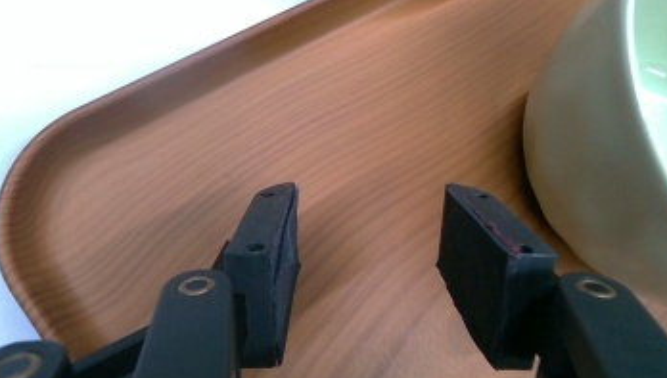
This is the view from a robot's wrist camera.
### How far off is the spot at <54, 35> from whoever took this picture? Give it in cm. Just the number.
16

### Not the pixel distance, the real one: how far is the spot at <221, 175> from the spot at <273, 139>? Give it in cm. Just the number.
3

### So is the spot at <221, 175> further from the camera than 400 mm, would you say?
No

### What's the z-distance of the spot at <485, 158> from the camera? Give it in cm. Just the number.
21

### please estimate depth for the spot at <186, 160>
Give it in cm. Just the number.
16

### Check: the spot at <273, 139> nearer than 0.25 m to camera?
Yes

